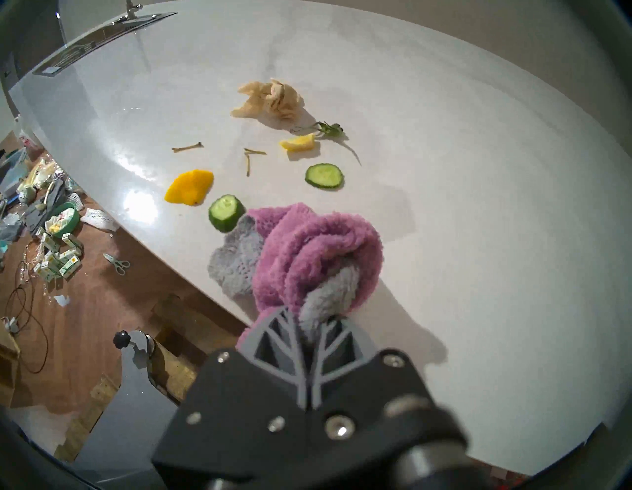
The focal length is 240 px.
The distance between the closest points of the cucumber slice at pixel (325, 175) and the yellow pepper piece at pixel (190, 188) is 7.5 cm.
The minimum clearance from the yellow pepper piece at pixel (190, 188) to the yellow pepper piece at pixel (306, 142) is 6.5 cm.
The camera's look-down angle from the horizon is 59°.
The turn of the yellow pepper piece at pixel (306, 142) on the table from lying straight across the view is 17°.
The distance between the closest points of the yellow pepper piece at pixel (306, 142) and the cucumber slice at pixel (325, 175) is 2.4 cm.
